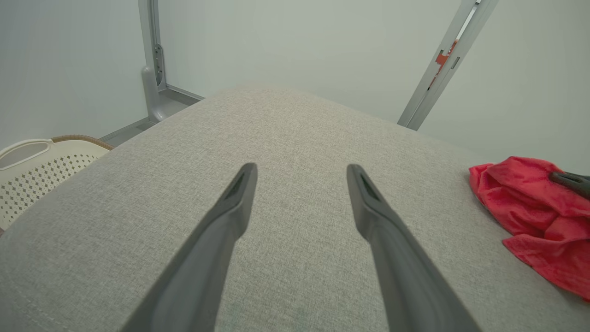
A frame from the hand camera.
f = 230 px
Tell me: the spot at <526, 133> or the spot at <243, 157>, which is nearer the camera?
The spot at <243, 157>.
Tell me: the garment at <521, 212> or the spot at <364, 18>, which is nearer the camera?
The garment at <521, 212>.
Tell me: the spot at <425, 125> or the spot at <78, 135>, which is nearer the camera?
The spot at <78, 135>.
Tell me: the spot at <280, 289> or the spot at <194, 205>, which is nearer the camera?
The spot at <280, 289>.
